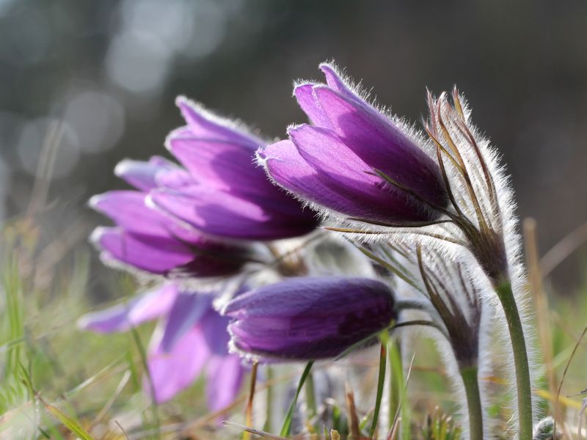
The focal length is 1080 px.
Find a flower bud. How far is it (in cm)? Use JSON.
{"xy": [310, 317], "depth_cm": 22.7}
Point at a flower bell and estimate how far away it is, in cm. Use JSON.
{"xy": [355, 159], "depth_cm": 21.2}
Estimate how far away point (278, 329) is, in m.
0.226
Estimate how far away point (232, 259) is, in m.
0.282
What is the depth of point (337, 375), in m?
0.313
